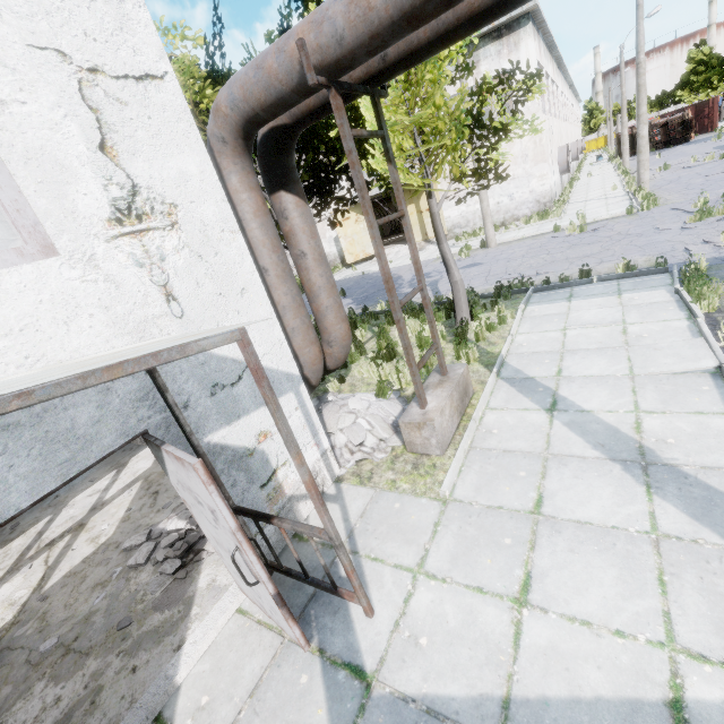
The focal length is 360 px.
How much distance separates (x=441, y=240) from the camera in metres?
8.99

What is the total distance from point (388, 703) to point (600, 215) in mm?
20402

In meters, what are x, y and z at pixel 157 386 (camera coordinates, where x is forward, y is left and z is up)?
(3.33, 1.88, -0.22)

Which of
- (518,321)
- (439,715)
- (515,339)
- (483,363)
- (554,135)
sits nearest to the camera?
(439,715)

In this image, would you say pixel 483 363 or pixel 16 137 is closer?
pixel 16 137

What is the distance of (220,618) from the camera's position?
12.7 feet

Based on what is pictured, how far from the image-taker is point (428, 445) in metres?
5.26

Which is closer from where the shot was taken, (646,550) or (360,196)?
(646,550)

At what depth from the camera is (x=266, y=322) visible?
4570 mm

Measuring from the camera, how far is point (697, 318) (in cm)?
618

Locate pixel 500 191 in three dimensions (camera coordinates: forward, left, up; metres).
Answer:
(22.47, -8.60, 10.57)

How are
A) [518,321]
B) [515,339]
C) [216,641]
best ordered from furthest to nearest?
[518,321] → [515,339] → [216,641]

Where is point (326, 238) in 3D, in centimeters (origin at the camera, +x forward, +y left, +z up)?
(3011, 296, 1030)

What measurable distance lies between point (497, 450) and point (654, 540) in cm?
191

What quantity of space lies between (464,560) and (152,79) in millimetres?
5715

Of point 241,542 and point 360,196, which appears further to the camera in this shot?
point 360,196

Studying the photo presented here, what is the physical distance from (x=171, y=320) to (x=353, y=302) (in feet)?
43.5

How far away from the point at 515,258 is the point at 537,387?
33.6 ft

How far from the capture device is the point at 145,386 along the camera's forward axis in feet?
11.0

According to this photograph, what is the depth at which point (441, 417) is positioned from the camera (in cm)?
524

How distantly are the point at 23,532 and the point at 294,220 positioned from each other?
302 inches

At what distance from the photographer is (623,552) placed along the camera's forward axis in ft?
10.8

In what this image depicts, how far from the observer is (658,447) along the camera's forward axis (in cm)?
422
